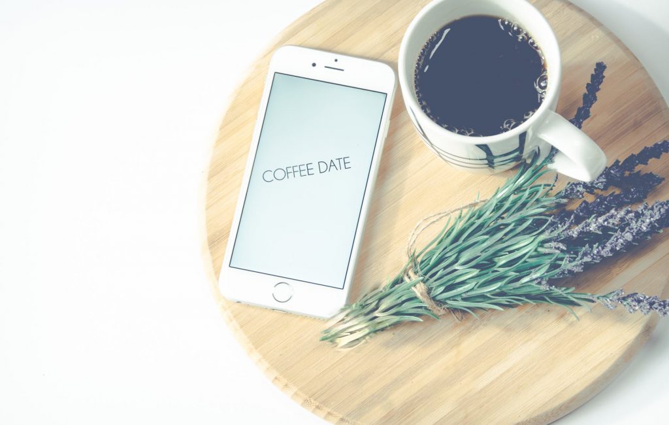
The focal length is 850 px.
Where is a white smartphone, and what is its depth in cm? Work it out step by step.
Pixel: (307, 182)
Opposite edges: (277, 308), (339, 55)
Span in pixels = sqrt((339 - 277)^2 + (308 - 55)^2) = 260 px
Actual span ≈ 14.3 cm
Distance from the camera = focal length * actual span / span in pixels = 850 * 14.3 / 260 = 46.8 cm
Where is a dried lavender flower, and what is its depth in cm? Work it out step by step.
Pixel: (618, 197)
Opposite edges: (572, 220), (663, 178)
Span in pixels = sqrt((663 - 572)^2 + (220 - 178)^2) = 100 px
Actual span ≈ 5.1 cm
Distance from the camera = focal length * actual span / span in pixels = 850 * 5.1 / 100 = 43.4 cm
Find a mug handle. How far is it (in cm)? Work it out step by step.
Pixel: (572, 148)
Opposite edges: (546, 119), (596, 176)
Span in pixels = sqrt((596 - 546)^2 + (176 - 119)^2) = 76 px
Actual span ≈ 3.4 cm
Distance from the camera = focal length * actual span / span in pixels = 850 * 3.4 / 76 = 38.0 cm
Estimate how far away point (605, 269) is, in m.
0.441
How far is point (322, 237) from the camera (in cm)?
46.4
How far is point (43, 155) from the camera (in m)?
0.567
